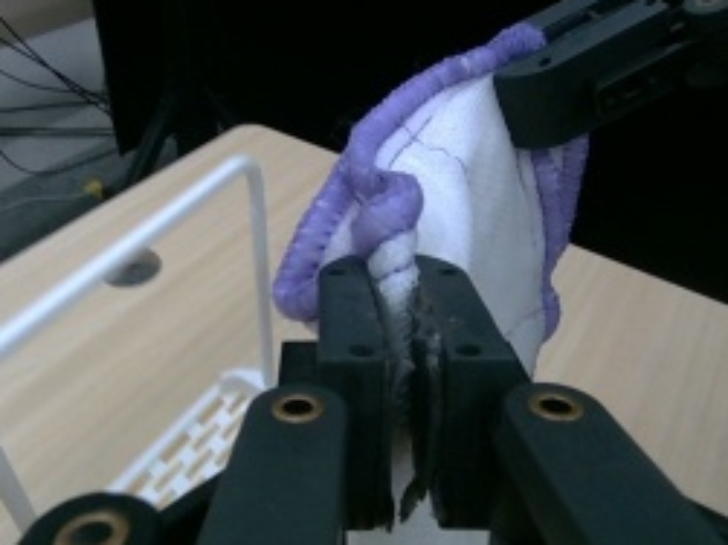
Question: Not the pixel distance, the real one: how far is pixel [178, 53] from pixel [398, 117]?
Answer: approx 1.360 meters

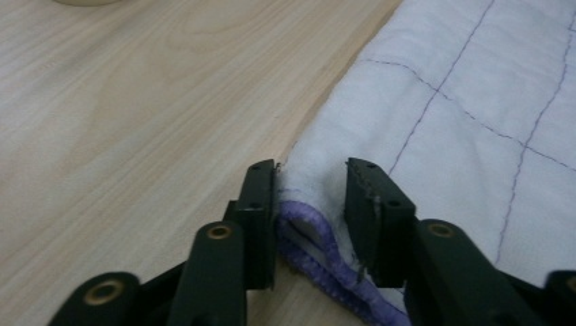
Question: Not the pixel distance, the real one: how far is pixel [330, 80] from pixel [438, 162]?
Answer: approx 0.063 meters

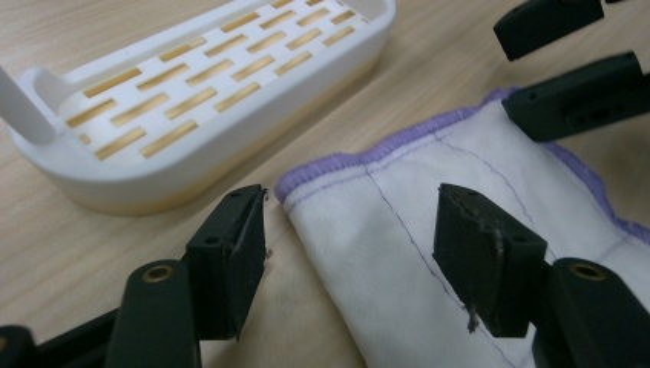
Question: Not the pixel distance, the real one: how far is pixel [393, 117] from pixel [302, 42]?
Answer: approx 0.055 meters

